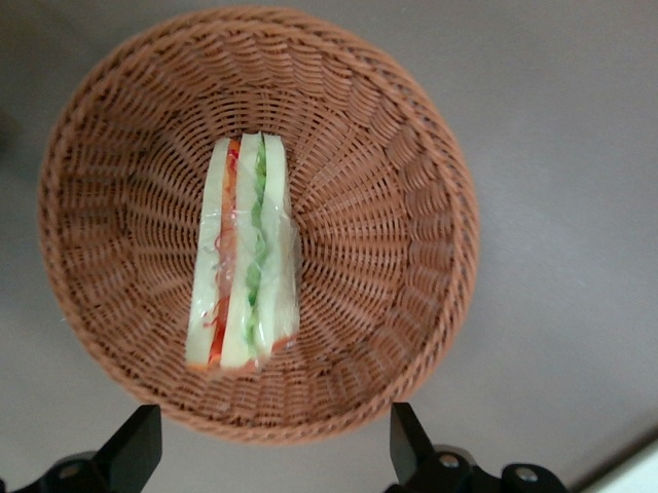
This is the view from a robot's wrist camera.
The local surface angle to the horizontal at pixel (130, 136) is 64 deg.
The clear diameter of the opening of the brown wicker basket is 27.1cm.
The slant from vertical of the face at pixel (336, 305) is 86 deg.
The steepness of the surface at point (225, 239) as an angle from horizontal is 40 deg.
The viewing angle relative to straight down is 15 deg.
